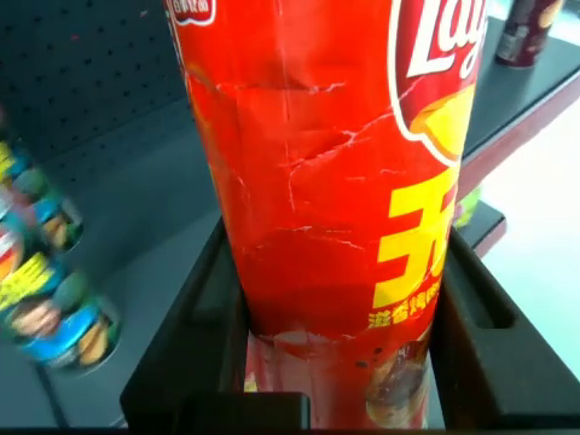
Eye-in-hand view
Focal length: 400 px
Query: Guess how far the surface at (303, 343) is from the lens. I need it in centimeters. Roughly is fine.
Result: 9 centimeters.
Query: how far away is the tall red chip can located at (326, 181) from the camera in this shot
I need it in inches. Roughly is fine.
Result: 3 inches.
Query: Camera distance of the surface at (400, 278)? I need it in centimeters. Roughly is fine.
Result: 8 centimeters.
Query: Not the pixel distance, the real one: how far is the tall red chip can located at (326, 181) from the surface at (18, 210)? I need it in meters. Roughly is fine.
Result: 0.23 meters.
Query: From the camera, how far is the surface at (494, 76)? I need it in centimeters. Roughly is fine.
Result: 60 centimeters.
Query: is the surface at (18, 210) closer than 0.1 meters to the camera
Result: Nope.
